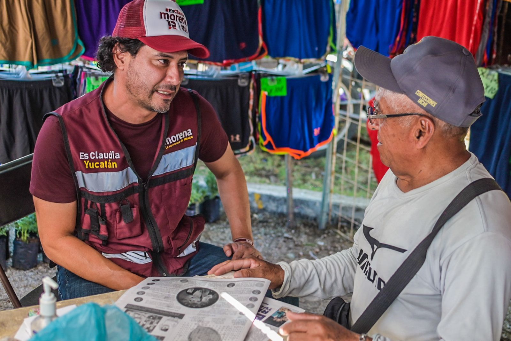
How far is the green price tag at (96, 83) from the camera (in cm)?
350.6
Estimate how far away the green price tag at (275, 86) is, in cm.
395.3
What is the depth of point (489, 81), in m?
3.109
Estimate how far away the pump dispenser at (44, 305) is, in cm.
103.5
